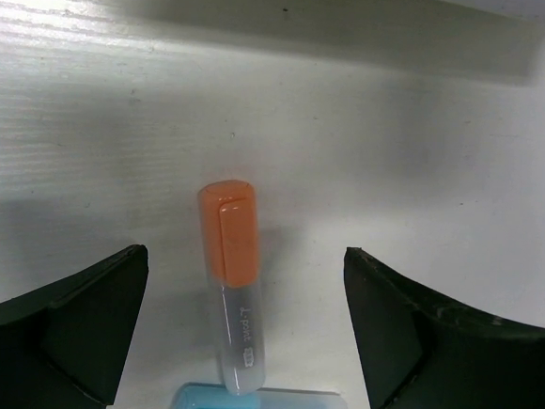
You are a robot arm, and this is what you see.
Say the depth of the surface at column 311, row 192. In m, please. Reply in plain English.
The depth of the surface at column 311, row 192 is 0.185 metres.

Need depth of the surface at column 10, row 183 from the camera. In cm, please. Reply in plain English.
The distance between the lens and the surface at column 10, row 183 is 12.8 centimetres.

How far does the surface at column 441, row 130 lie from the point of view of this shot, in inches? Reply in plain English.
Relative to the camera, the surface at column 441, row 130 sits at a depth of 8.2 inches.

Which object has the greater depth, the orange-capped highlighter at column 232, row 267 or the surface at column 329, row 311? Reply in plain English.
Checking the orange-capped highlighter at column 232, row 267 against the surface at column 329, row 311, the farther from the camera turns out to be the surface at column 329, row 311.

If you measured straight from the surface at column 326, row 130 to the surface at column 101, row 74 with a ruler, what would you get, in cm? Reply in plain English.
The surface at column 326, row 130 and the surface at column 101, row 74 are 9.9 centimetres apart.

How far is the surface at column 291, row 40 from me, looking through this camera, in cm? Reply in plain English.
Seen from the camera, the surface at column 291, row 40 lies at a depth of 15.5 centimetres.

